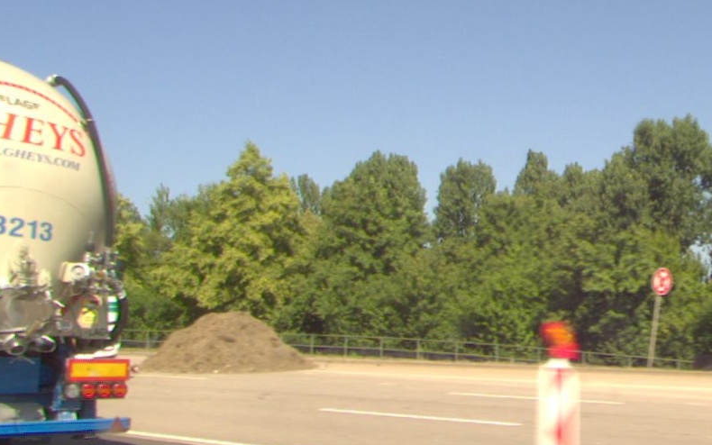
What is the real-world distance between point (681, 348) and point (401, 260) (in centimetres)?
1550

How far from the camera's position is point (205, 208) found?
56.6 meters

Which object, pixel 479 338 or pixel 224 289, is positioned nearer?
pixel 479 338

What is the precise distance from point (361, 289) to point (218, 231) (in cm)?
925

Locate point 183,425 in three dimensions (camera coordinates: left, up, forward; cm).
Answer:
(262, -307, 1459)

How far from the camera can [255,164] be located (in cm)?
4921

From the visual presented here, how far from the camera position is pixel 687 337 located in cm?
3225

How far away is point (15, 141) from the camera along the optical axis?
7809 mm

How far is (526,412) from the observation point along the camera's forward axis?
15160mm

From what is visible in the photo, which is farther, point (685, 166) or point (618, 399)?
point (685, 166)

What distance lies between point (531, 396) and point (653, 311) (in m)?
18.3

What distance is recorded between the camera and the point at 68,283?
7.78 metres

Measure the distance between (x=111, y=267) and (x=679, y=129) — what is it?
64156 mm

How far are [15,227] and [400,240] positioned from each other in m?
37.8

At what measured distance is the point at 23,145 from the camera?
7.87 meters

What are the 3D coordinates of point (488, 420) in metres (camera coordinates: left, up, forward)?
(-2.15, -3.09, 14.17)

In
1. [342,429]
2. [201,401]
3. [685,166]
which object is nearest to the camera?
[342,429]

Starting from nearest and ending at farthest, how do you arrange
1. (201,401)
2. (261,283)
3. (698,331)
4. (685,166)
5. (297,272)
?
(201,401), (698,331), (261,283), (297,272), (685,166)

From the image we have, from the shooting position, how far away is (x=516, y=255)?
39746 mm

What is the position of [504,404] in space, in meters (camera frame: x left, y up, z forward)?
(-2.78, -3.31, 16.45)

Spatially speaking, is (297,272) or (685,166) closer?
(297,272)

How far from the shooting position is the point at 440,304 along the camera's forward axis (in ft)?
138

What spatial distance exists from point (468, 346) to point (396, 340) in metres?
3.39
